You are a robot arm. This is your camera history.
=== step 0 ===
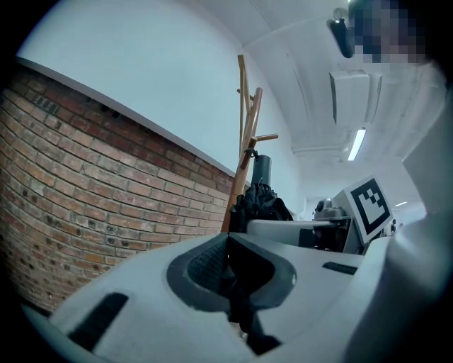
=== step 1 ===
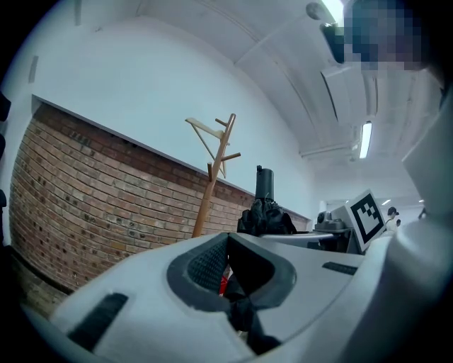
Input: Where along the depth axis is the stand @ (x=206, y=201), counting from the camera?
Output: 0.430 metres
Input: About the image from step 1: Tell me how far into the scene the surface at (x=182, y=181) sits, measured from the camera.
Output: 0.799 metres
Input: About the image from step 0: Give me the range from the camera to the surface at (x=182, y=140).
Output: 0.479 metres
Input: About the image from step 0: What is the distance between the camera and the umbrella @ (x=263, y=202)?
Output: 0.148 metres
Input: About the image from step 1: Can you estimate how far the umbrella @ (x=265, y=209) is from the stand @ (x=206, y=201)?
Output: 0.310 metres
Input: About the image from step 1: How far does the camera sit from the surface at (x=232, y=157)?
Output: 0.480 metres
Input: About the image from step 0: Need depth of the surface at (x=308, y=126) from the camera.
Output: 1.875 metres
